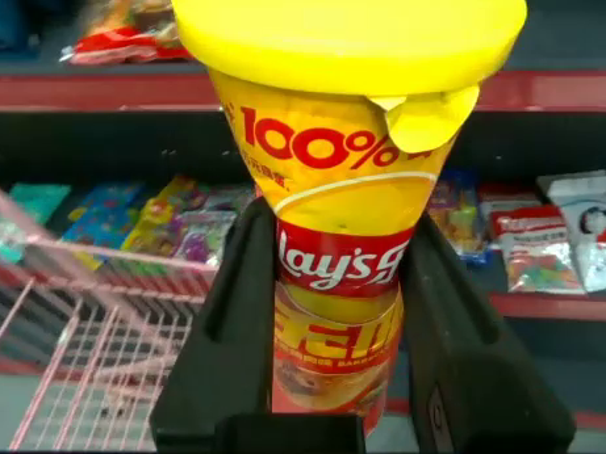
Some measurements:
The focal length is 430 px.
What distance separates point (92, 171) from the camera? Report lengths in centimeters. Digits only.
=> 100.9
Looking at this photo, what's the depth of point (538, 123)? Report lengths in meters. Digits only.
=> 0.821
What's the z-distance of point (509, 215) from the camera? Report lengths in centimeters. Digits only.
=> 79.2
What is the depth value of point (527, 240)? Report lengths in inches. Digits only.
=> 29.9
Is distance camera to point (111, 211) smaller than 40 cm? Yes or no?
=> No
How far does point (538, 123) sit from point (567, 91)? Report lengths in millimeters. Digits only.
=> 425
